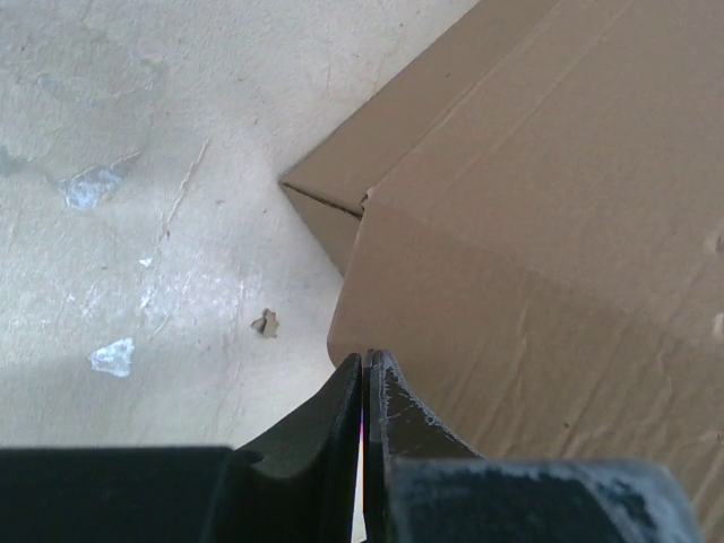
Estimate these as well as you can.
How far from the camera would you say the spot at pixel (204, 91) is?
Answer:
Roughly 18.9 cm.
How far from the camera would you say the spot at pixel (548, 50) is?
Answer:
Roughly 17.9 cm.
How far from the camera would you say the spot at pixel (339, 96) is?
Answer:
Roughly 22.5 cm.
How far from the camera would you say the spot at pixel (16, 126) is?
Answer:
Roughly 15.8 cm.
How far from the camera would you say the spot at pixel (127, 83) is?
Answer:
Roughly 17.3 cm.
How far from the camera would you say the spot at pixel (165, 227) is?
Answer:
Roughly 19.7 cm.
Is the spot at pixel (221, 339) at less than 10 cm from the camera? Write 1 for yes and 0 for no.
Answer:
0
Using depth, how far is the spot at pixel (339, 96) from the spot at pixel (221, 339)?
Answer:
About 12.5 cm, straight-line.
